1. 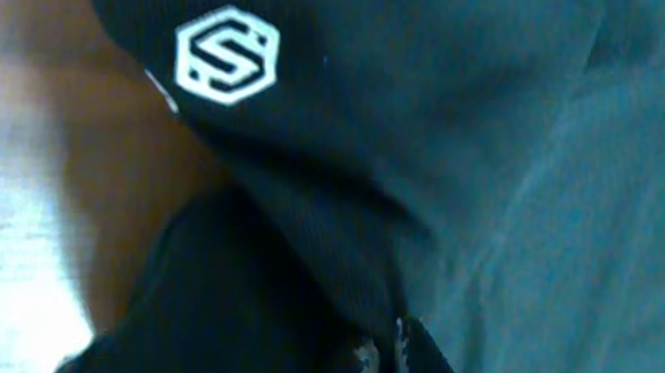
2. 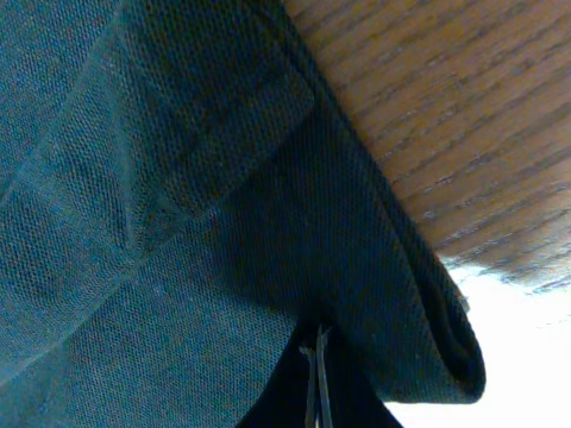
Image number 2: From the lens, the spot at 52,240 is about 0.104 m away.
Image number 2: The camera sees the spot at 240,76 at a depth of 0.077 m.
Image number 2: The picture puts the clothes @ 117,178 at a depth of 0.092 m.
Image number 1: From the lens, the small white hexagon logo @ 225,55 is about 0.117 m away.
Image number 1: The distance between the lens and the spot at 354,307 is 0.116 m.
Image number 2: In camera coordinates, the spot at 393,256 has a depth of 0.080 m.
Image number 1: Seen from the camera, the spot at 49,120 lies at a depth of 0.117 m.
